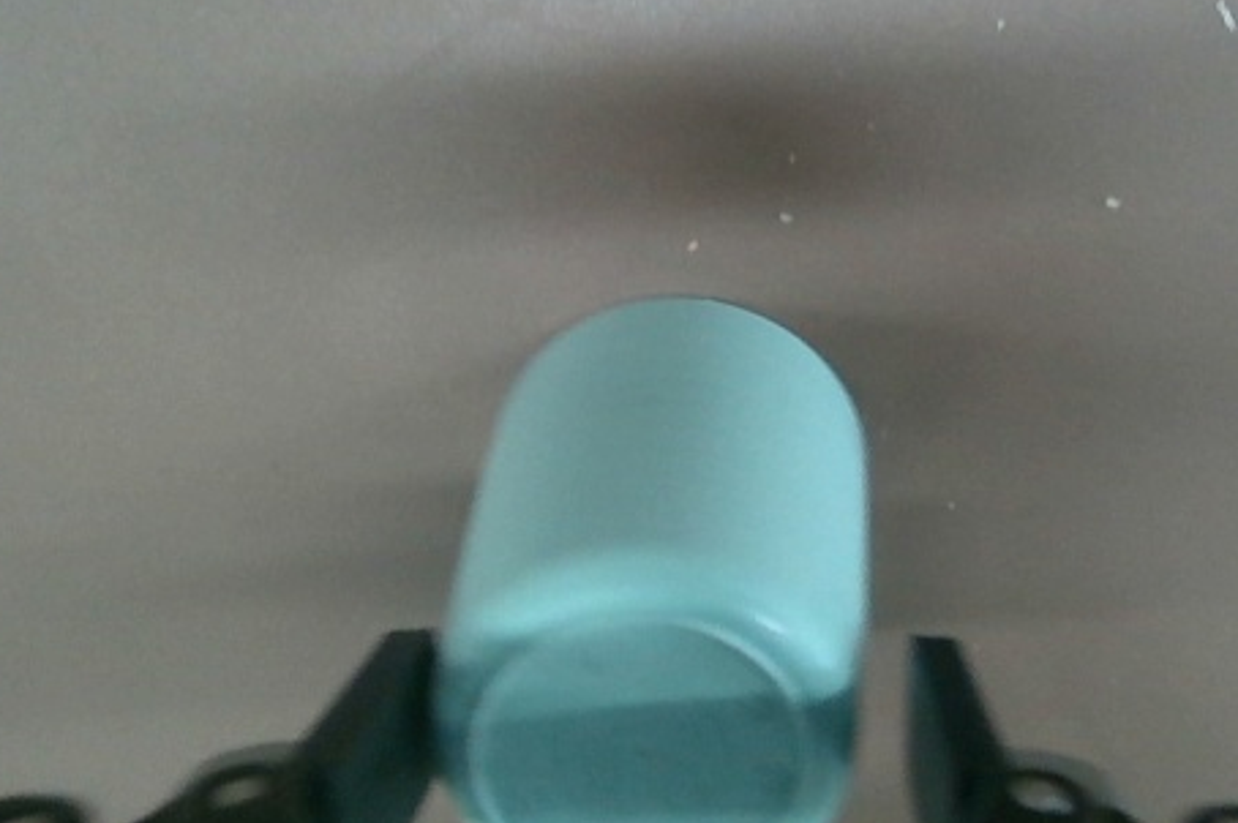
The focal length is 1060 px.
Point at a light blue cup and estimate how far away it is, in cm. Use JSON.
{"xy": [655, 628], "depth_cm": 12.5}
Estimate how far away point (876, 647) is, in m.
0.223
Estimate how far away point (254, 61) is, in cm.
18.8
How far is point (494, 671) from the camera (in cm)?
12.8
